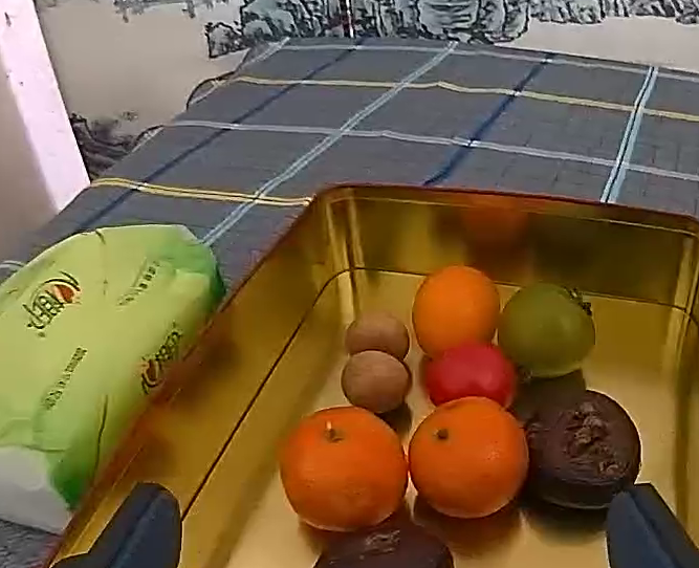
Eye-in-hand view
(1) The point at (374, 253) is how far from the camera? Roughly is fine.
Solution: ~31 cm.
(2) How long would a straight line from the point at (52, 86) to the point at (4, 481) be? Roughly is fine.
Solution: ~90 cm.
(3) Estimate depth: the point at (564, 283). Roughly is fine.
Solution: ~28 cm.
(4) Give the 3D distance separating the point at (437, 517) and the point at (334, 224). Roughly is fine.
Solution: ~15 cm.
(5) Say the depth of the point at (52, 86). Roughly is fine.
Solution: ~93 cm.
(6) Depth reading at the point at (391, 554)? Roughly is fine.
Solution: ~16 cm.
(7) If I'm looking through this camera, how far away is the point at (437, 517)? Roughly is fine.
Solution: ~20 cm.
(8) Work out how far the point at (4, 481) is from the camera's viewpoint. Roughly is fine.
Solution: ~19 cm.
